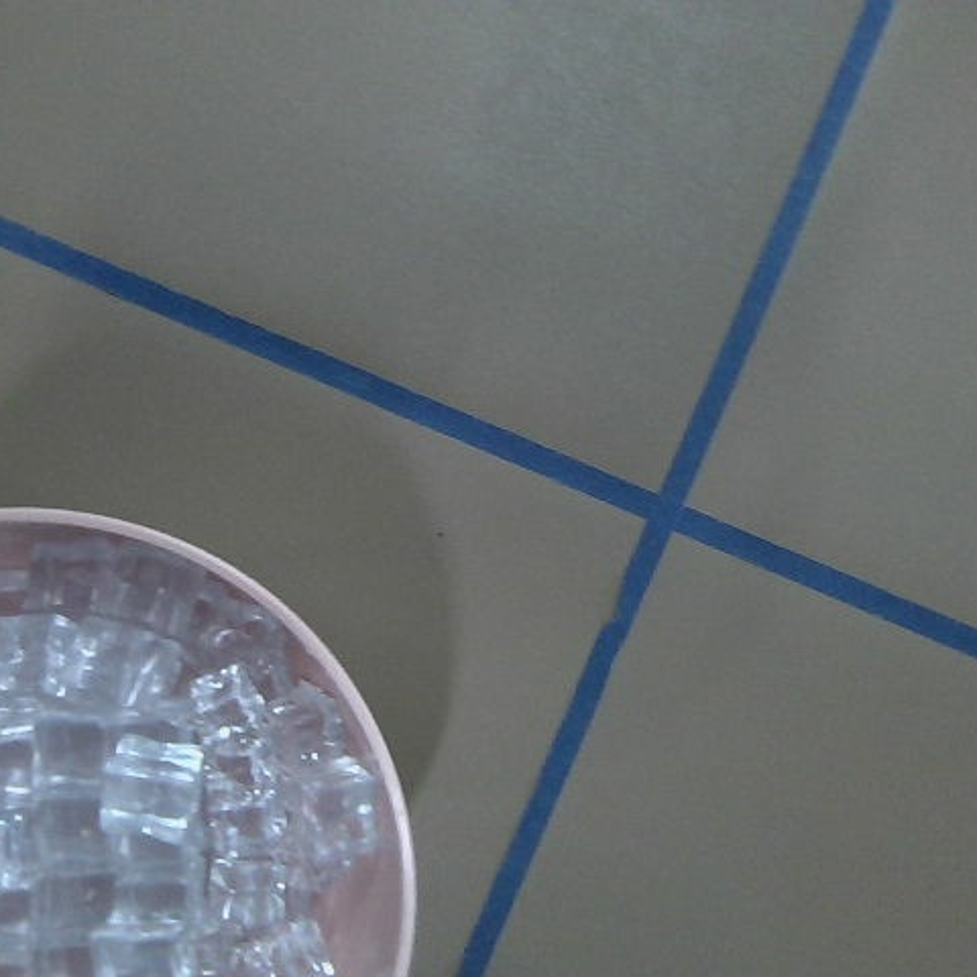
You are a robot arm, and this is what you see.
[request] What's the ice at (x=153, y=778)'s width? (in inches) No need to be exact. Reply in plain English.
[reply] The true width of the ice at (x=153, y=778) is 1in.
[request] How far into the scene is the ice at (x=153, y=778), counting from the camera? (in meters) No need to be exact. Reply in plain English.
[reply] The ice at (x=153, y=778) lies at roughly 0.28m from the camera.
